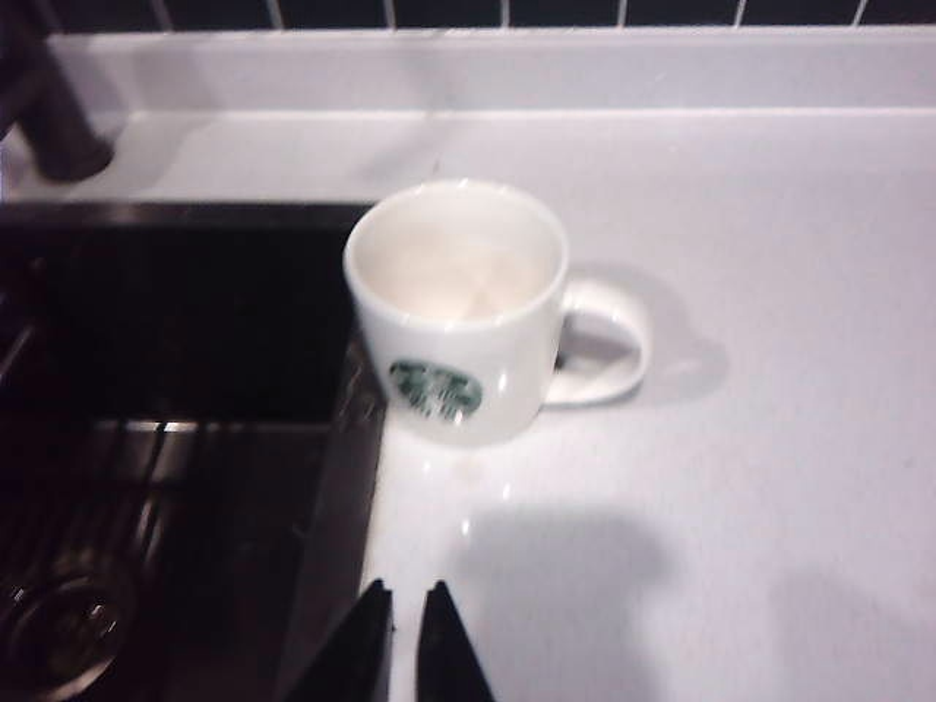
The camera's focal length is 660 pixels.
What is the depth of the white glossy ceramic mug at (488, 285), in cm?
28.9
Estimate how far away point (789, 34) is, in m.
0.440
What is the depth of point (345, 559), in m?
0.267
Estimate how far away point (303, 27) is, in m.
0.454
